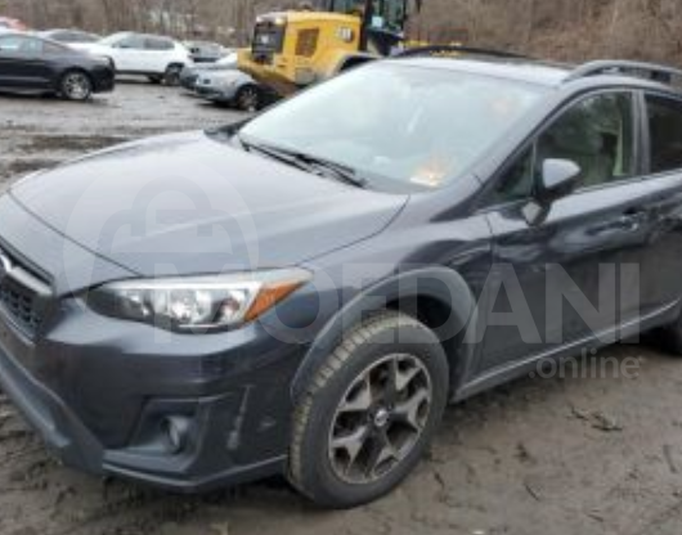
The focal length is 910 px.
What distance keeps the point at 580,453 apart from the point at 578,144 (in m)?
1.49

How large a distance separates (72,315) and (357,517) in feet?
4.51

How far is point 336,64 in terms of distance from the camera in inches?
251

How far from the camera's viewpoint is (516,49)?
2261 inches

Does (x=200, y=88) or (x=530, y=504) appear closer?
(x=530, y=504)

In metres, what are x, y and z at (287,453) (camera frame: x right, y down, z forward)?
(-0.20, 0.68, 3.34)

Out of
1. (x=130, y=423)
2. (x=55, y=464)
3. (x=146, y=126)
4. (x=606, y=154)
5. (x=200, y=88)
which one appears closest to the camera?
(x=130, y=423)

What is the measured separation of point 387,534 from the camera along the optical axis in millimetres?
3525

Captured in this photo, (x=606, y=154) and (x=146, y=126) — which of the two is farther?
(x=146, y=126)

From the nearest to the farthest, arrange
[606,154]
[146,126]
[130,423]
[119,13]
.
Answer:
1. [130,423]
2. [606,154]
3. [146,126]
4. [119,13]

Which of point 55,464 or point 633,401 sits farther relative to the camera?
point 633,401

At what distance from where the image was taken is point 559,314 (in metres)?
4.34

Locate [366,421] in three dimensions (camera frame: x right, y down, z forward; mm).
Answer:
(99, 605, 3589)

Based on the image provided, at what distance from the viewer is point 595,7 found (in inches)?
2205

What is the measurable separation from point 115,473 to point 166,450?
0.64 ft

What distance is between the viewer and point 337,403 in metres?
3.39

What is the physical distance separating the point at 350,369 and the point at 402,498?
2.42 ft

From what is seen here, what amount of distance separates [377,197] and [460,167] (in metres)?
0.46

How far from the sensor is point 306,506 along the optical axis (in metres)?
3.64

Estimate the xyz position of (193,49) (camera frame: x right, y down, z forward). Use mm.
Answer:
(-5771, -8544, 35962)

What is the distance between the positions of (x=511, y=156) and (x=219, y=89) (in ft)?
62.4

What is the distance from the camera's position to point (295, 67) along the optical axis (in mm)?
19351

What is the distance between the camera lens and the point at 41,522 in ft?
11.1
